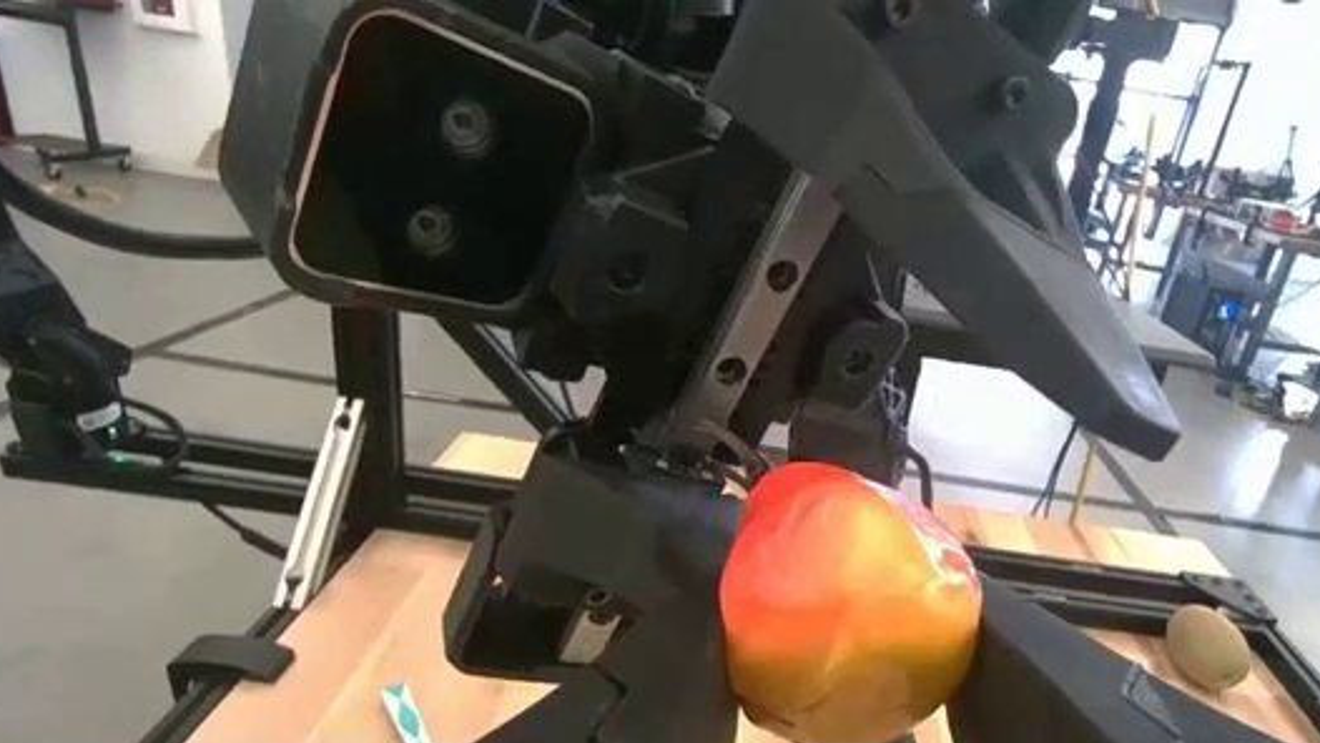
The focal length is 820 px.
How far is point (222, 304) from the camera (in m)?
3.462
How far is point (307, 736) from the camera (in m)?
0.449
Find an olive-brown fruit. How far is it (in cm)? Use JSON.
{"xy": [1205, 643], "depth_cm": 62.0}
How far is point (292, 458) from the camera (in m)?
0.666
